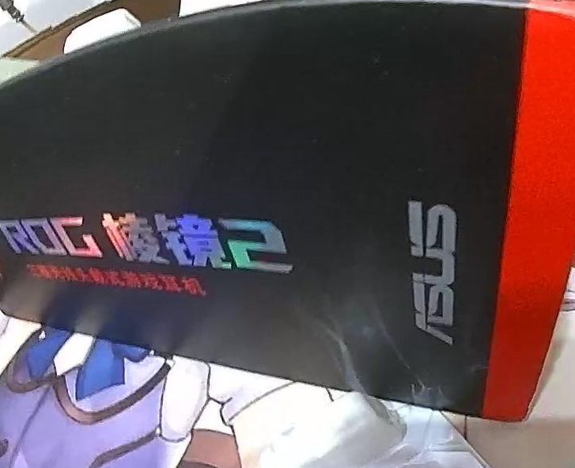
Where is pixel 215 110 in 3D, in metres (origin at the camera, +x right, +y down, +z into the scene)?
(-0.014, -0.022, 0.085)

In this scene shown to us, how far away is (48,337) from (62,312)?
28 mm

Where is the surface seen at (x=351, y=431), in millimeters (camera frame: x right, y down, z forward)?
(16, 53, 123)

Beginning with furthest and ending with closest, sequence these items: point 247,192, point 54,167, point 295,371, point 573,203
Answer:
1. point 295,371
2. point 54,167
3. point 247,192
4. point 573,203

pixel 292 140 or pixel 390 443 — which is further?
pixel 390 443

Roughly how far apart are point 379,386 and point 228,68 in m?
0.089

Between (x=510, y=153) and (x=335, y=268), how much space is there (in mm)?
44

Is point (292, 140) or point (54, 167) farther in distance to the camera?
point (54, 167)

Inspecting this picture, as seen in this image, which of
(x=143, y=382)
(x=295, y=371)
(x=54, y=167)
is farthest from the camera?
(x=143, y=382)

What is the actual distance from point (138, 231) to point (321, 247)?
0.163 ft

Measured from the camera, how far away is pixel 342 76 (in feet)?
0.234

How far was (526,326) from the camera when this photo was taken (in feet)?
0.281

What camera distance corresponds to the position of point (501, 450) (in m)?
0.109

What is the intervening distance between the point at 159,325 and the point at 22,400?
0.270ft

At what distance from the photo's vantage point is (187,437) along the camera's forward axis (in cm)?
13.9

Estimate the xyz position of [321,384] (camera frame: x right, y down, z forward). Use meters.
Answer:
(0.009, 0.043, 0.136)

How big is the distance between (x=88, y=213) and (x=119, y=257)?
0.016 meters

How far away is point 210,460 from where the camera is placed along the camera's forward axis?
0.130 metres

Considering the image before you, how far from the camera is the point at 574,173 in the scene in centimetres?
6.3

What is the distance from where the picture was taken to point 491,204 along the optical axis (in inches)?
2.88

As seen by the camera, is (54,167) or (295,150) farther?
(54,167)

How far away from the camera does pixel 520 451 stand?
108 mm

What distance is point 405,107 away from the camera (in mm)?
70
